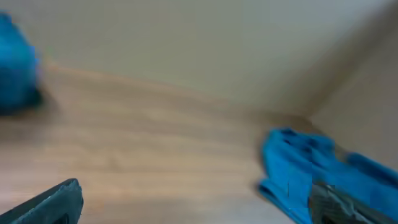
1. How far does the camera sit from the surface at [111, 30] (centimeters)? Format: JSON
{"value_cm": 53.3}
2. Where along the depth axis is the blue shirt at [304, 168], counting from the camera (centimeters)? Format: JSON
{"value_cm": 59.0}
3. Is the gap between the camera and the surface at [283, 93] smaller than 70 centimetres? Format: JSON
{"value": false}
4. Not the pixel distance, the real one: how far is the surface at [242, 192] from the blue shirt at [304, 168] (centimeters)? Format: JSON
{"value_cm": 24.8}
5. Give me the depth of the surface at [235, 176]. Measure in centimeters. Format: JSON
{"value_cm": 45.3}
